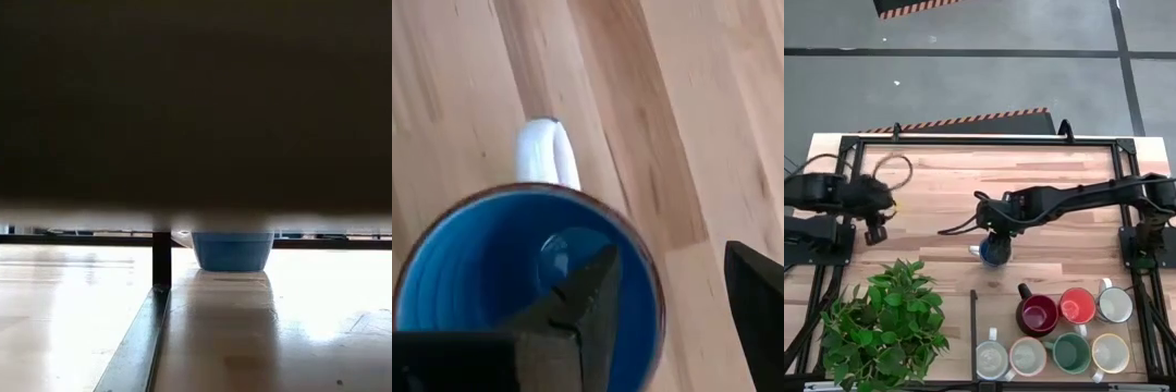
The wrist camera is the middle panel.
**What distance is the white handle @ <538, 153> from the robot's fingertips? Tell me briefly.**
Roughly 6.6 centimeters.

